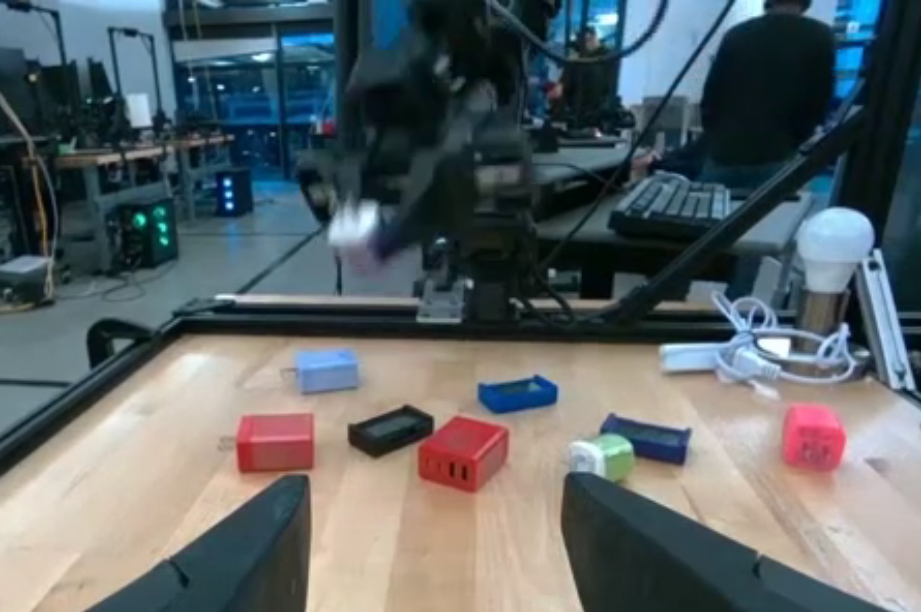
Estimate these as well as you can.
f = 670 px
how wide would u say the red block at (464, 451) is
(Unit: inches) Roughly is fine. 2 in
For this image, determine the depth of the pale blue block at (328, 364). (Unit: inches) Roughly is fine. 25 in
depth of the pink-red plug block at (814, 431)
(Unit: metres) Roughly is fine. 0.47 m
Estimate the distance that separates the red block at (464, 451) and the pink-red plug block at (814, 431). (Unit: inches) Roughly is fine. 10 in
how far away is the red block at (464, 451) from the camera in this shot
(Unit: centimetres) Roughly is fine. 46 cm
